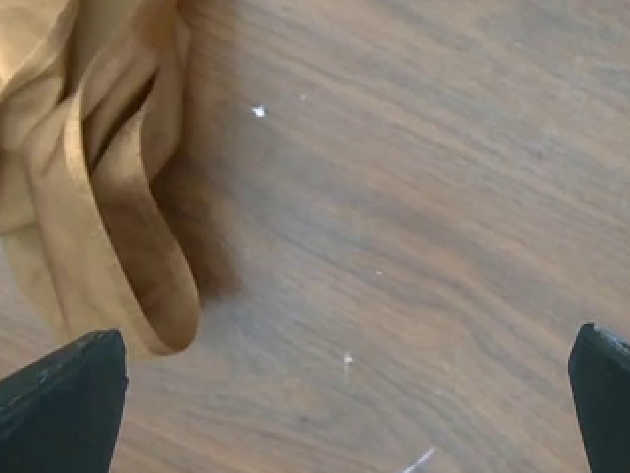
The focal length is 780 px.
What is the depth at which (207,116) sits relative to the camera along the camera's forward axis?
1.207ft

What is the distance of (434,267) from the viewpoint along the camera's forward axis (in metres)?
0.359

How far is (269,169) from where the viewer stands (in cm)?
36.6

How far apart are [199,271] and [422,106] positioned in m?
0.130

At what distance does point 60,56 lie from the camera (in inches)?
11.55

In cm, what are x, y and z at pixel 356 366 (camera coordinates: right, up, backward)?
(2.0, -6.2, -37.0)

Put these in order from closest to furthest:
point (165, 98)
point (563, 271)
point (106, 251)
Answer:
point (106, 251)
point (165, 98)
point (563, 271)

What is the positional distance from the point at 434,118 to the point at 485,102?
2.4cm

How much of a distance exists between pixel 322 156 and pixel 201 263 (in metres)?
0.077

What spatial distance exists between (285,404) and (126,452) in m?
0.085

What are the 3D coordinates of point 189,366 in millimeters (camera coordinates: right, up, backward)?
(-60, -63, -382)

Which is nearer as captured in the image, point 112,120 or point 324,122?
point 112,120

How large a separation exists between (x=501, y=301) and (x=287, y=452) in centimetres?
12.7

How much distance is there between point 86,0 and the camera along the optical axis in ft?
1.001

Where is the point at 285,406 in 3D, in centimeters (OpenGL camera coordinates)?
(-1.4, -8.2, -37.7)

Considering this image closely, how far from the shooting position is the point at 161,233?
318 mm

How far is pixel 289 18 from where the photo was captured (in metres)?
0.357

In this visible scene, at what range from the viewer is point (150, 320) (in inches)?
12.33

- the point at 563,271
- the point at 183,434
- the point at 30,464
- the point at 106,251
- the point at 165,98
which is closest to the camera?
the point at 30,464

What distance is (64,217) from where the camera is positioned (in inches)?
11.51

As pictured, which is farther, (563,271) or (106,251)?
(563,271)

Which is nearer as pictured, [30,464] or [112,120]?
[30,464]

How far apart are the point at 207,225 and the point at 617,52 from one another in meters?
0.201
